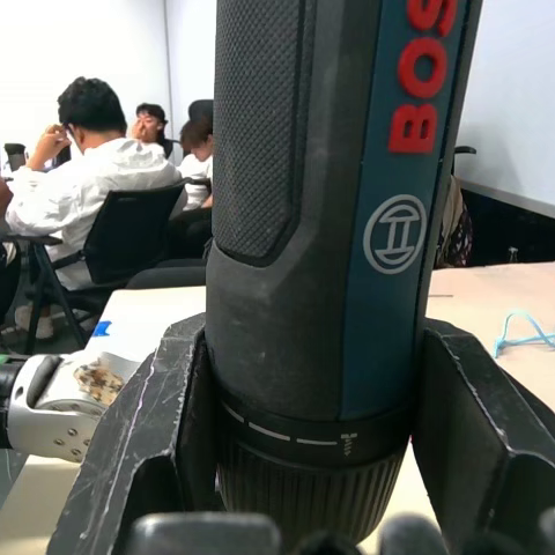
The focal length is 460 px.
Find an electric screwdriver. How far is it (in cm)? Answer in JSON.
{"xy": [338, 109], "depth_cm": 5.7}
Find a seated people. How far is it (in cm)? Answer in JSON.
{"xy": [58, 202], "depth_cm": 138.6}
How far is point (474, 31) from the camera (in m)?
0.06
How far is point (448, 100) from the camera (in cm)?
6.1
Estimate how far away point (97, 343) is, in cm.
53.2
